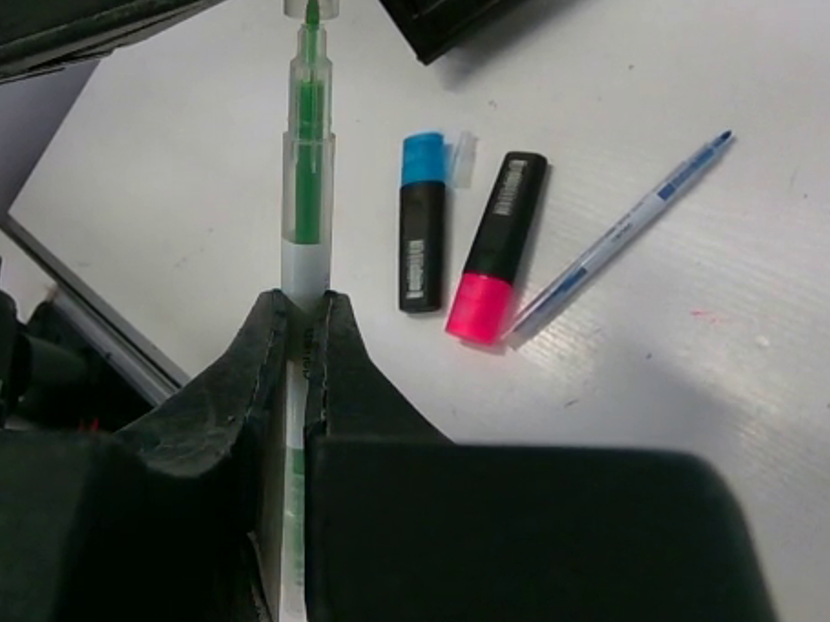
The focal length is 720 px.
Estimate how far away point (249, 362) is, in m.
0.102
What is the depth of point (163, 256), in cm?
53.2
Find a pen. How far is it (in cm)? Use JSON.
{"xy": [555, 298], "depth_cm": 35.2}
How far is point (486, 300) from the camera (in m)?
0.358
